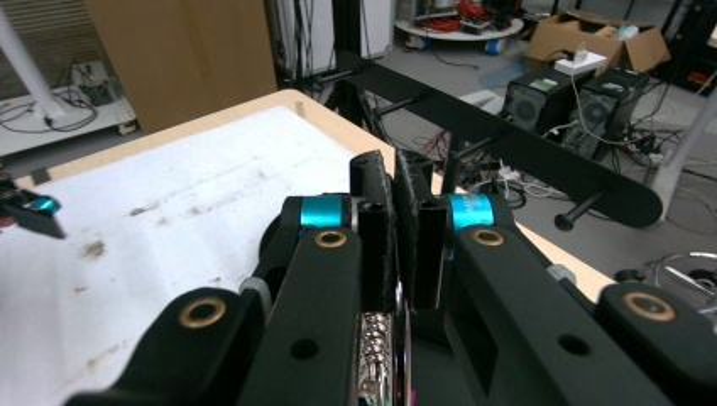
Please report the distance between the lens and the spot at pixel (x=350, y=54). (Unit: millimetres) 300mm.
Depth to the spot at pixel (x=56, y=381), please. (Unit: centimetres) 29.7cm.
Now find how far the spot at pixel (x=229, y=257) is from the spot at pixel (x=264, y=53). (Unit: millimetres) 1745mm.
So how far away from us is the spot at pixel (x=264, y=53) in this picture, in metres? 1.886m.
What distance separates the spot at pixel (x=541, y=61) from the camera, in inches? 89.0in.
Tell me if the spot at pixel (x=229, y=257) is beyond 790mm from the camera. Nope.
